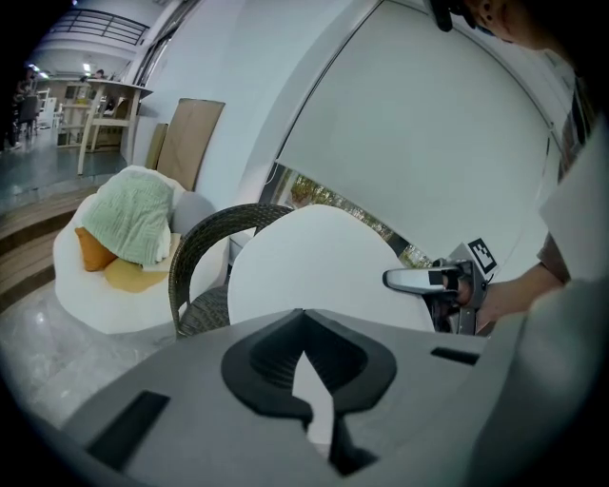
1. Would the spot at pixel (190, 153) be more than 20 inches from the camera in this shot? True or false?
true
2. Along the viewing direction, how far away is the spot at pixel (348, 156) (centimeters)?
68.2
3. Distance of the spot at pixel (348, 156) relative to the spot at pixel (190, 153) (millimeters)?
985
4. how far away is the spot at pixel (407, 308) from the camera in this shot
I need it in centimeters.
16.1
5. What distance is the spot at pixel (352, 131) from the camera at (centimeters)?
63.6
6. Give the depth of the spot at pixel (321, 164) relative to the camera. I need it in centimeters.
73.4
